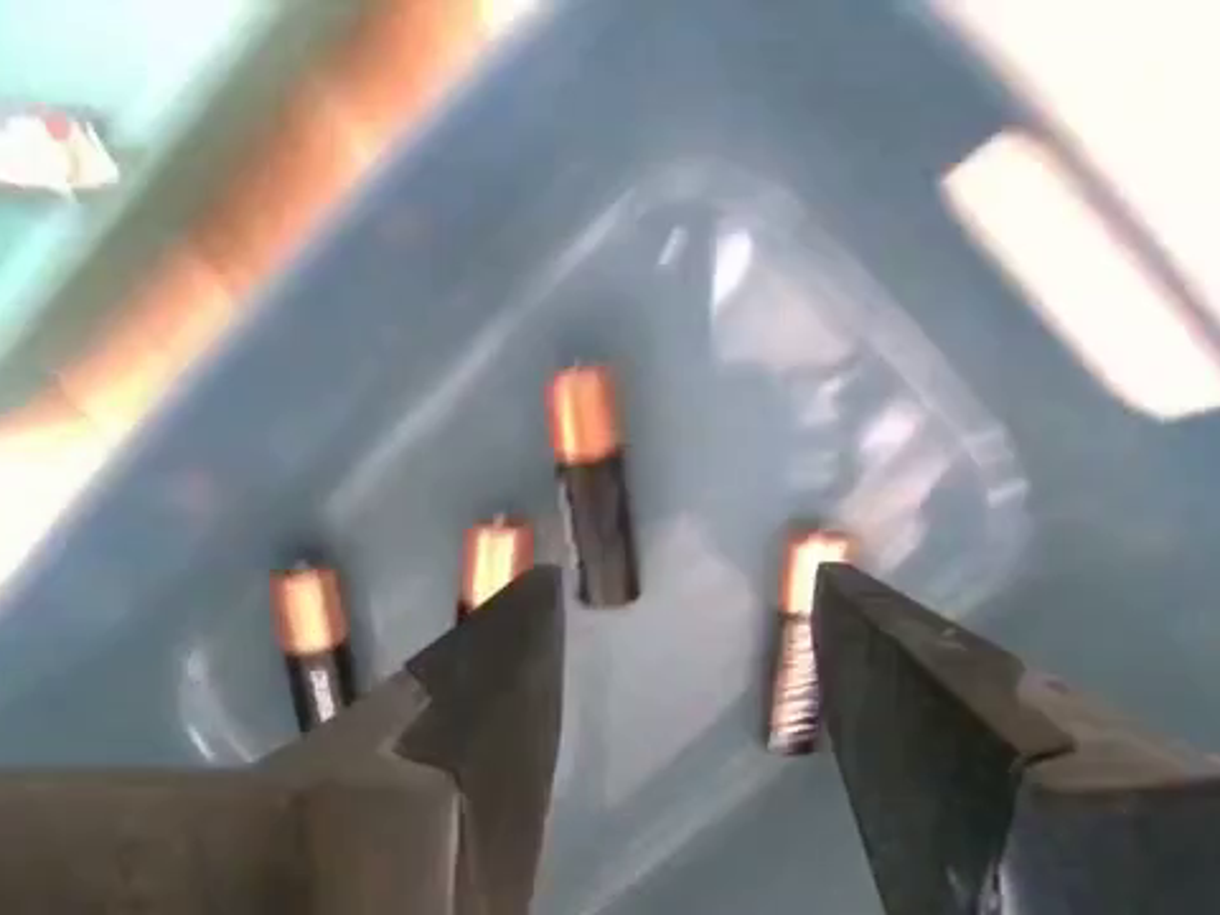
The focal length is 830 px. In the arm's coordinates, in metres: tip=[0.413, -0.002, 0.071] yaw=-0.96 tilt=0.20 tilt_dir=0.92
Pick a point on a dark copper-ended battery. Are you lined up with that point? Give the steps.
Dark copper-ended battery: pixel (801, 728)
Going straight down, the gripper lands at: (675, 499)
Offset right in the image ≈ 0.028 m
Offset up in the image ≈ -0.049 m
Image right, in the arm's axes = (cos(yaw), sin(yaw)) = (cos(-0.96), sin(-0.96)) = (0.574, -0.819)
Image up, in the arm's axes = (-sin(yaw), cos(yaw)) = (0.819, 0.574)
Move = offset right × image right + offset up × image up = 0.028 × (0.574, -0.819) + (-0.049) × (0.819, 0.574) = (-0.024, -0.051) m
New position = tip + move = (0.413, -0.002) + (-0.024, -0.051) = (0.389, -0.053) m
Distance to move = √((-0.024)² + (-0.051)²) = 0.056 m
Lined up (within 0.02 m)? 0.056 ≥ 0.02, so no
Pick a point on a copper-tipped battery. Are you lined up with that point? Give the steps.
Copper-tipped battery: pixel (585, 433)
Going straight down, the gripper lands at: (675, 499)
Offset right in the image ≈ -0.018 m
Offset up in the image ≈ 0.016 m
Image right, in the arm's axes = (cos(yaw), sin(yaw)) = (cos(-0.96), sin(-0.96)) = (0.574, -0.819)
Image up, in the arm's axes = (-sin(yaw), cos(yaw)) = (0.819, 0.574)
Move = offset right × image right + offset up × image up = -0.018 × (0.574, -0.819) + 0.016 × (0.819, 0.574) = (0.003, 0.024) m
New position = tip + move = (0.413, -0.002) + (0.003, 0.024) = (0.416, 0.022) m
Distance to move = √(0.003² + 0.024²) = 0.024 m
Lined up (within 0.02 m)? 0.024 ≥ 0.02, so no
